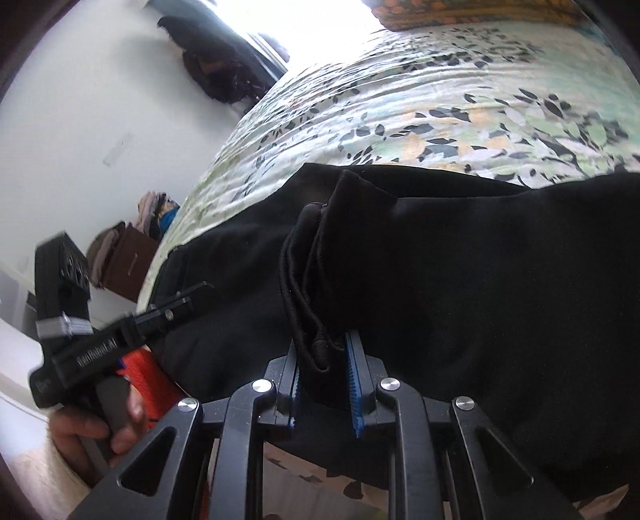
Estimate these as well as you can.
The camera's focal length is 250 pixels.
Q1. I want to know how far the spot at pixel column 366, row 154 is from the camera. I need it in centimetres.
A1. Maybe 24.9 cm.

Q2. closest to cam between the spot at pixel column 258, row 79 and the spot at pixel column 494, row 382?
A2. Going with the spot at pixel column 494, row 382.

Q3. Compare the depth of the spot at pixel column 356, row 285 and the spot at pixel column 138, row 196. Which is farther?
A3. The spot at pixel column 138, row 196 is deeper.

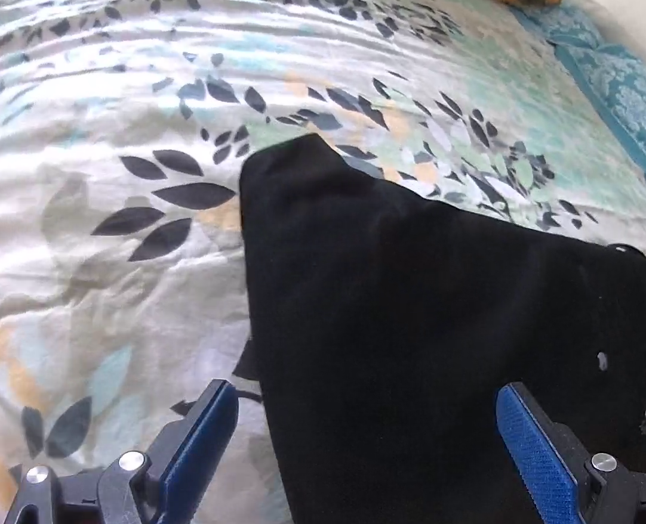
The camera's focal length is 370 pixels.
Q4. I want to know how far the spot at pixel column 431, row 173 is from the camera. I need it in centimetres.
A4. Maybe 27.9 cm.

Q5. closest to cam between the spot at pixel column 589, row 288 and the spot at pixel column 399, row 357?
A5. Going with the spot at pixel column 399, row 357.

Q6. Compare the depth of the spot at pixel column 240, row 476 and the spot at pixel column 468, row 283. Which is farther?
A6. The spot at pixel column 468, row 283 is deeper.

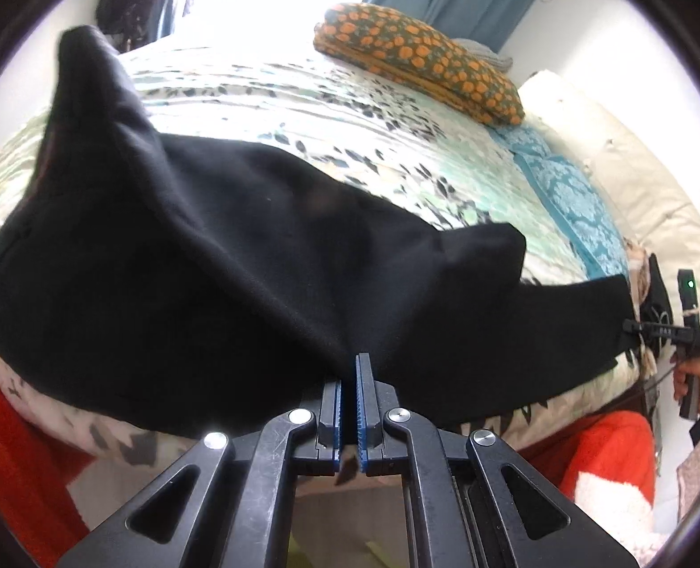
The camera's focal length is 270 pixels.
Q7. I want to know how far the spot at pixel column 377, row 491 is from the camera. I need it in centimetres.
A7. Maybe 16.2 cm.

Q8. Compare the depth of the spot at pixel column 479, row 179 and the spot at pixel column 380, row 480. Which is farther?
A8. The spot at pixel column 479, row 179 is deeper.

